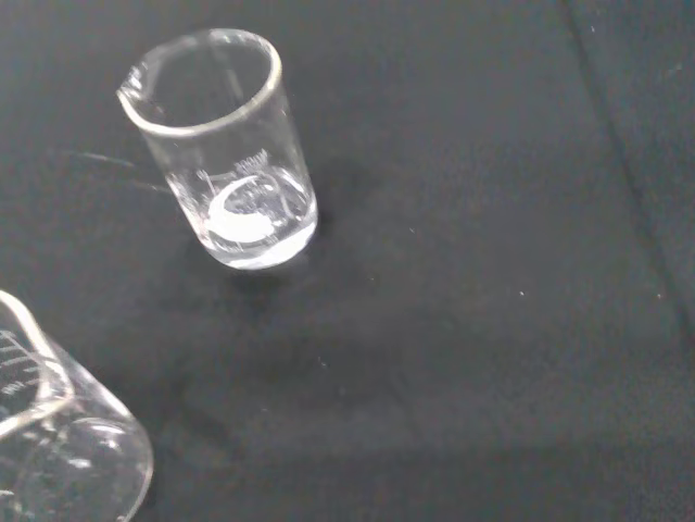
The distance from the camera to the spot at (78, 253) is 36.7 cm.
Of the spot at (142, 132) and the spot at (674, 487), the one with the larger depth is the spot at (142, 132).
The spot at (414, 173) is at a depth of 36.5 cm.
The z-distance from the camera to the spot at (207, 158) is 29.2 cm.
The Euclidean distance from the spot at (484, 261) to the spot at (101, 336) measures 19.3 cm.
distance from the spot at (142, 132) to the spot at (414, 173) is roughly 14.6 cm
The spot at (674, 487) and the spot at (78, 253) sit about 30.8 cm from each other.
